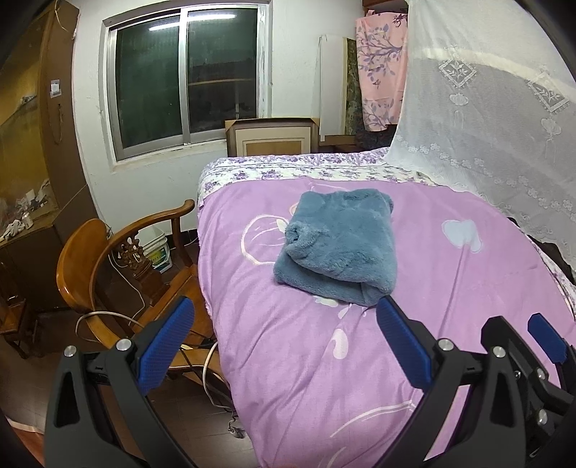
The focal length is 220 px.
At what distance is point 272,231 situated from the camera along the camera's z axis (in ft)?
1.459

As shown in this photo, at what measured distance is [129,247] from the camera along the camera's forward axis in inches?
24.43

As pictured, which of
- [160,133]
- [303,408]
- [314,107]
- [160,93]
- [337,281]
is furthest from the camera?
[314,107]

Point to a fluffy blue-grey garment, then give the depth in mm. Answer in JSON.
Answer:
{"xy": [338, 245], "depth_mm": 306}

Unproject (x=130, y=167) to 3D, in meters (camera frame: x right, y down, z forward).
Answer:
(-1.025, -0.455, 1.155)

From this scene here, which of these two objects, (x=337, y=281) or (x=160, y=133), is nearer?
(x=337, y=281)

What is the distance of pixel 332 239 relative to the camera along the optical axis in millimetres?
317

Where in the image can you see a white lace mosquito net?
(486,126)

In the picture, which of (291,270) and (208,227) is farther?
(208,227)

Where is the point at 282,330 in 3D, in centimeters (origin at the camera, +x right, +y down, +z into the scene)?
(-0.4, 12.2, 26.8)

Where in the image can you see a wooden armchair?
[77, 265]

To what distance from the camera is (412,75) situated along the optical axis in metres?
0.722

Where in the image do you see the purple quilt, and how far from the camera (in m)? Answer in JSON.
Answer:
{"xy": [324, 360], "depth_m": 0.227}

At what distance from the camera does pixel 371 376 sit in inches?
8.21

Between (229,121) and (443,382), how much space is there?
4.958 ft

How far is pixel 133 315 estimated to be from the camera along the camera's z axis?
1064 millimetres

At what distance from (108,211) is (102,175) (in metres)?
0.278

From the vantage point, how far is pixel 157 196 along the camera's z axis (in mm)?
1340

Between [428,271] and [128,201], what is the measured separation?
167.0 centimetres

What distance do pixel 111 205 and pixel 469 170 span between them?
2.068 meters

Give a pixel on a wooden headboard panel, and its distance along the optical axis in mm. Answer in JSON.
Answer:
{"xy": [270, 137], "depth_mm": 1391}

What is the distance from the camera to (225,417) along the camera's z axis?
2.182ft

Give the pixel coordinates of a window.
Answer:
(187,76)
